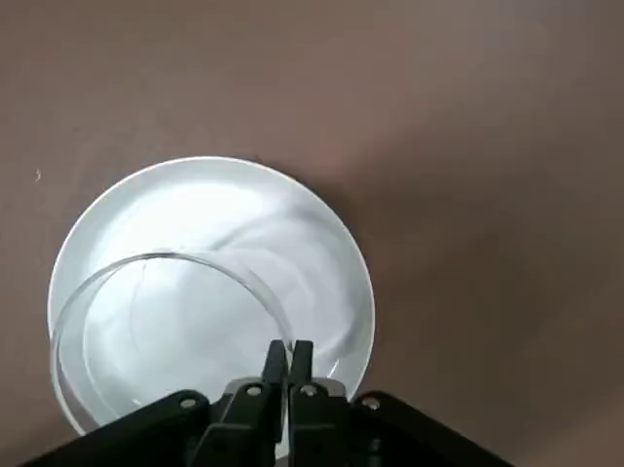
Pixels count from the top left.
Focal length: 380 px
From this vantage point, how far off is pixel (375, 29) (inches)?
8.6 in

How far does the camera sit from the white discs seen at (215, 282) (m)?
0.191 m

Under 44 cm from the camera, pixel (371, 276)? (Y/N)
Y

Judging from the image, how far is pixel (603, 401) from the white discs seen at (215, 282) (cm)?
26.2 cm

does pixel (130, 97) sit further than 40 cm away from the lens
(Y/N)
N

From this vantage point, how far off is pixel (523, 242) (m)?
0.233 m

